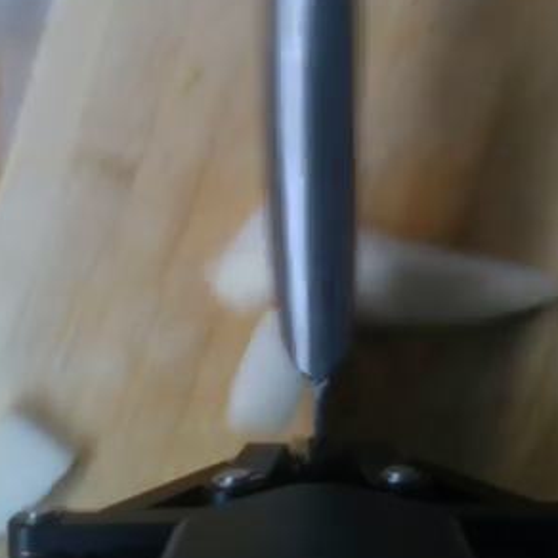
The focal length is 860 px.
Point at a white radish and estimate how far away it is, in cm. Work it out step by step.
Location: (270, 383)
Edges: (239, 365), (300, 391)
Apparent span = √((300 - 239)² + (391 - 365)²) = 66 px
True span ≈ 2.1 cm
Depth = focal length · true span / apparent span = 860 · 2.1 / 66 = 27.4 cm
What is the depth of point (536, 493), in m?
0.279
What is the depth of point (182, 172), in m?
0.264
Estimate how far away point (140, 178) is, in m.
0.264
